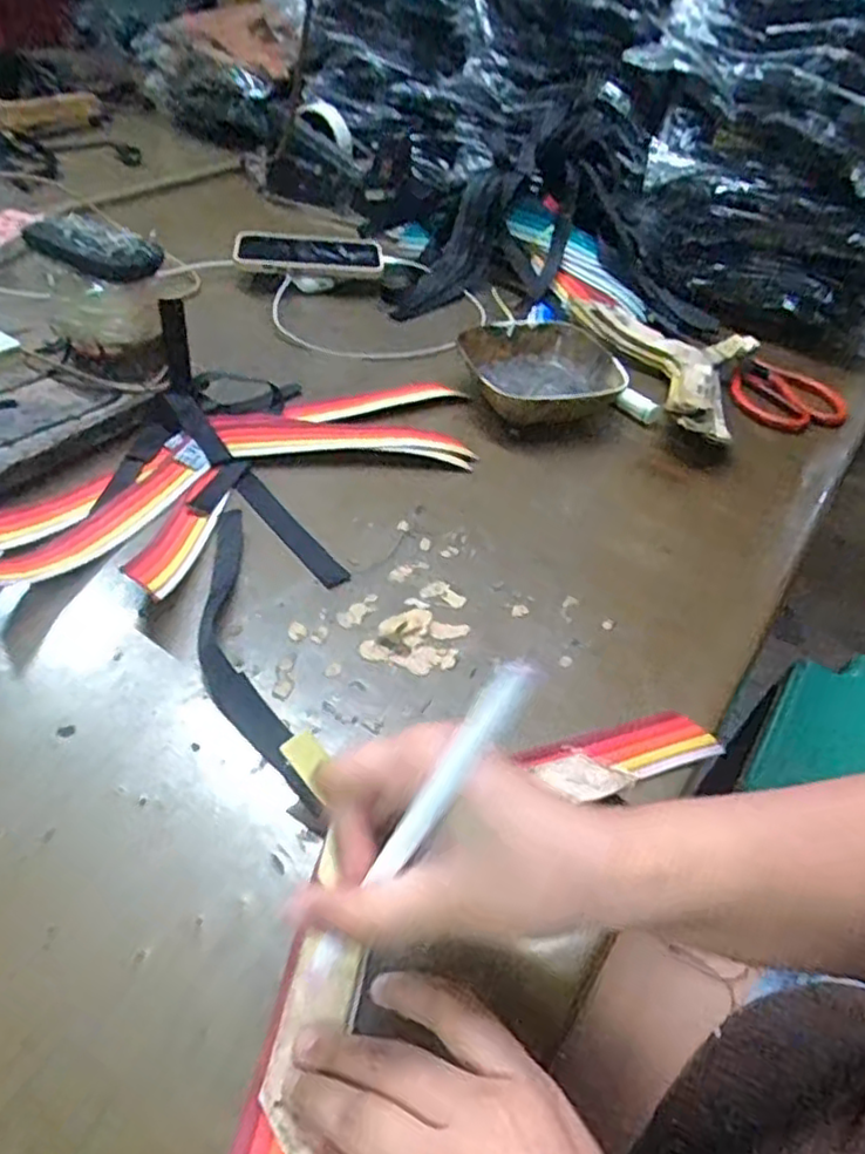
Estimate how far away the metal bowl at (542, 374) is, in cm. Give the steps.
Edge pixels: (472, 377), (623, 366)
True size ~ 13.1 cm
Size in pixels = sqrt((623 - 472)**2 + (377 - 366)**2) = 151 px
Focal length ~ 750 px
Depth = focal length * true size / size in pixels = 750 * 13.1 / 151 = 65.1 cm
